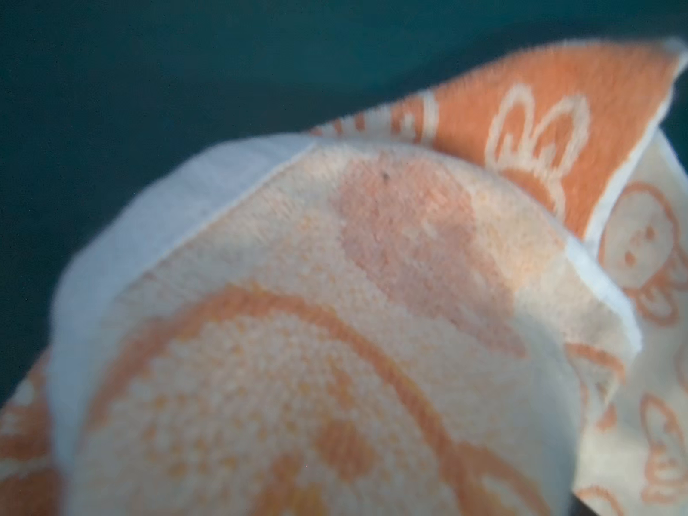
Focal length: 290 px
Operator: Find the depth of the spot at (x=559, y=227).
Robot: 0.094 m
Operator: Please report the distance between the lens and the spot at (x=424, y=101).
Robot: 0.096 m
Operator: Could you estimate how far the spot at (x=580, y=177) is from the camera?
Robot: 0.103 m
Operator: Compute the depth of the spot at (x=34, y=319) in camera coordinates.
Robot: 0.086 m
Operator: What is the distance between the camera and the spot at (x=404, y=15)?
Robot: 0.100 m
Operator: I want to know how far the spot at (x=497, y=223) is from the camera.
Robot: 0.087 m
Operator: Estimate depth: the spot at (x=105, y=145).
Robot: 0.088 m
